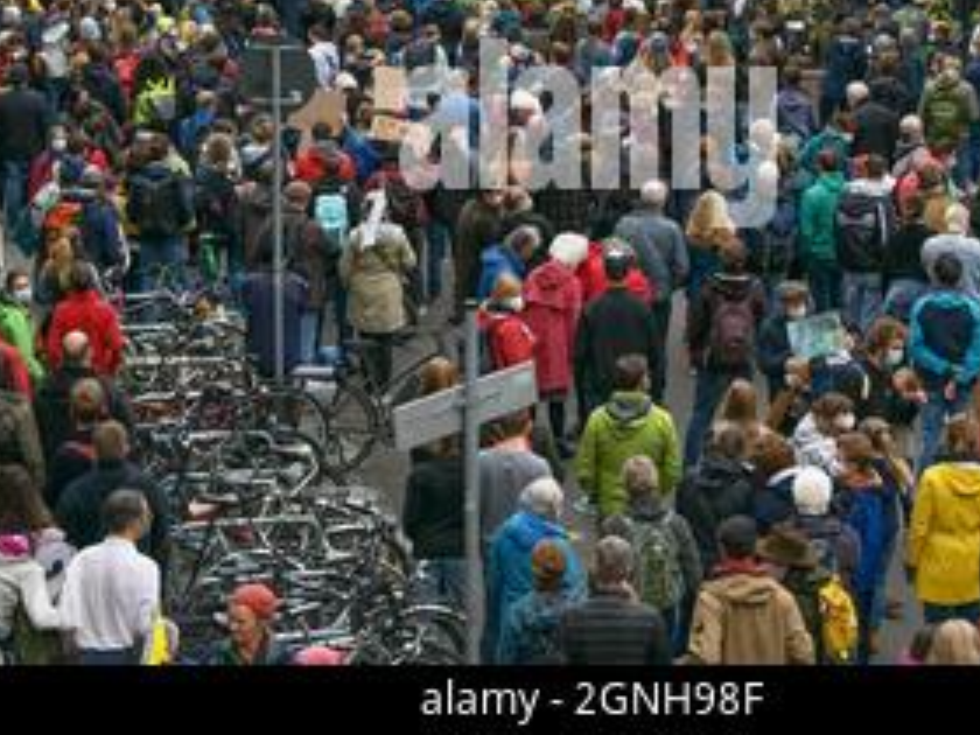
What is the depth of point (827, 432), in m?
18.914
